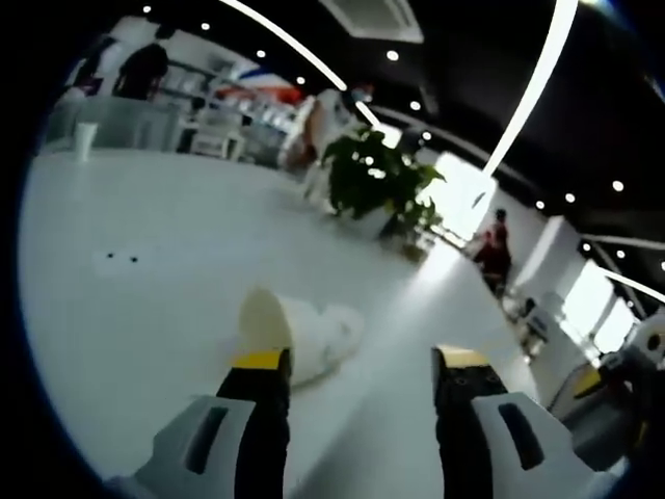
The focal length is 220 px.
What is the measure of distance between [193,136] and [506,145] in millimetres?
4174

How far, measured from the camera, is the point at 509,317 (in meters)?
3.264

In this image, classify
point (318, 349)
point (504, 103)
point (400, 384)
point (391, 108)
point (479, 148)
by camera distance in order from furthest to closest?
point (391, 108) > point (479, 148) > point (504, 103) > point (400, 384) > point (318, 349)

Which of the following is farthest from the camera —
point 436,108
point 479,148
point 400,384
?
point 479,148

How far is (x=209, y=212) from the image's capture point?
31.4cm

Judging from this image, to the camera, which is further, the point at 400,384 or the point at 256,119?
the point at 256,119

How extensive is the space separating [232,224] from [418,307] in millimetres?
359

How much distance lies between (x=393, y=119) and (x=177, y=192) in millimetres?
5748

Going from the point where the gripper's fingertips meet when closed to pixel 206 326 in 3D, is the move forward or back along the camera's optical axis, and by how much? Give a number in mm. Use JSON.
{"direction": "forward", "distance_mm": 23}

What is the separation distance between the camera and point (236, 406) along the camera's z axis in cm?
5.5

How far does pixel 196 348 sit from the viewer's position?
12.5 cm

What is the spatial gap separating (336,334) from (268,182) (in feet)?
2.357

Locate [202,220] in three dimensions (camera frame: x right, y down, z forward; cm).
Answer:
(-24.1, -5.5, 28.1)

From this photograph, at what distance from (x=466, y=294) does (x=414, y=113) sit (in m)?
4.950

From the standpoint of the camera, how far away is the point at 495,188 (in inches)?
173.94

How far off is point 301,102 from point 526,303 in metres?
6.107

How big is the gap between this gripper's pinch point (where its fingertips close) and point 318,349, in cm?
2.2

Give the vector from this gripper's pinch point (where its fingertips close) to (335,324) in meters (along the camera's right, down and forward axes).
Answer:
(-0.013, -0.001, 0.028)

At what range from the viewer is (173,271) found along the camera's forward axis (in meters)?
0.170

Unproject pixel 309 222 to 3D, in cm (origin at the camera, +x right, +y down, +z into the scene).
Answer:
(-11.3, -7.9, 51.8)

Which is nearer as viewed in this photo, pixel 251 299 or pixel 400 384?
pixel 251 299

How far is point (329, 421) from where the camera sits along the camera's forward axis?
5.16 inches

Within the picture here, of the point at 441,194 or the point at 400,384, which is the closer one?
the point at 400,384

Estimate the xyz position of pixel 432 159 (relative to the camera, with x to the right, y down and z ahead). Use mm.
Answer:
(1892, -2394, 4906)

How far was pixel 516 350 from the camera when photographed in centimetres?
41.6

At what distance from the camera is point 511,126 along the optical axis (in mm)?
1946

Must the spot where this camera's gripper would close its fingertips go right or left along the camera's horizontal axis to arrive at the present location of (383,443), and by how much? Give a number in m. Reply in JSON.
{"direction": "right", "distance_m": 0.024}
